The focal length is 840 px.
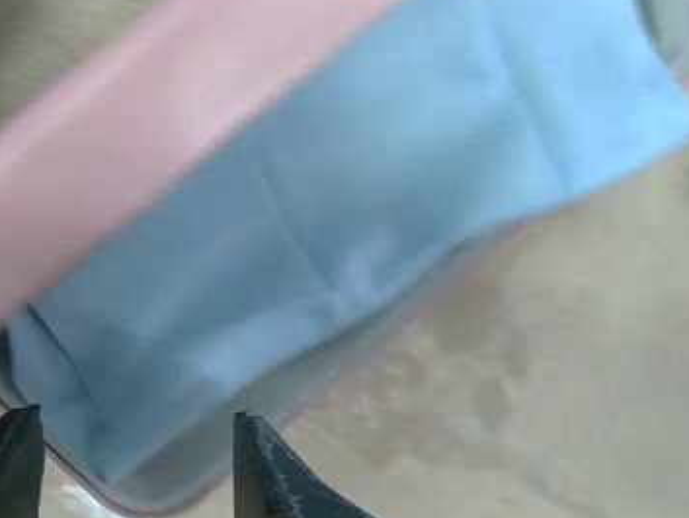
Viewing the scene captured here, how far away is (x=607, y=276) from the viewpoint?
0.712ft

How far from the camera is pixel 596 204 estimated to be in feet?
0.689

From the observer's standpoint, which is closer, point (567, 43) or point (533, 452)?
point (567, 43)

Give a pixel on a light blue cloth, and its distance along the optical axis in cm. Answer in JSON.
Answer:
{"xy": [358, 188], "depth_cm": 17.4}

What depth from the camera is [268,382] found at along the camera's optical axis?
0.580ft

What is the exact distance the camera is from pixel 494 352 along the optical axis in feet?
0.691

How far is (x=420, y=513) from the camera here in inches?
8.48

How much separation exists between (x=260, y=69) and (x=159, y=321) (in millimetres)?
87

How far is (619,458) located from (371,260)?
10.5 cm

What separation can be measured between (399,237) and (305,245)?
0.064 feet

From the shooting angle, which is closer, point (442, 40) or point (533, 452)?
point (442, 40)

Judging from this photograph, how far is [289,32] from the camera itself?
0.274ft

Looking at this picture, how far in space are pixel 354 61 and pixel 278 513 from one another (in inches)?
3.94

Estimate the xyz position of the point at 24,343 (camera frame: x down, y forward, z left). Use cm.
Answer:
(1.6, 15.1, 6.1)

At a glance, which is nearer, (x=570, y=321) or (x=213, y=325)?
(x=213, y=325)

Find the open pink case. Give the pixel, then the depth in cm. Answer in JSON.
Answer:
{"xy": [161, 131], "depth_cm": 8.1}

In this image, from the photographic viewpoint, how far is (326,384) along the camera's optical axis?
7.49 inches

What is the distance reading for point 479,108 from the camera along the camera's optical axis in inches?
7.18

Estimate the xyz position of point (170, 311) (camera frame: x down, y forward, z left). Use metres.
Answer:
(0.010, 0.160, 0.034)
